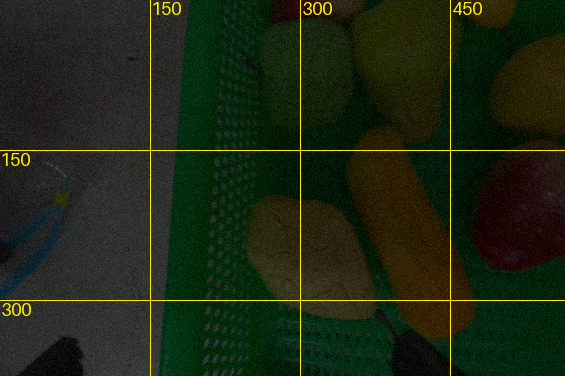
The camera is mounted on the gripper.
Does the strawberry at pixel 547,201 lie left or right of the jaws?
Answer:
Right.
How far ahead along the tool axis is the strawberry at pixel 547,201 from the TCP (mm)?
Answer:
Approx. 81 mm.
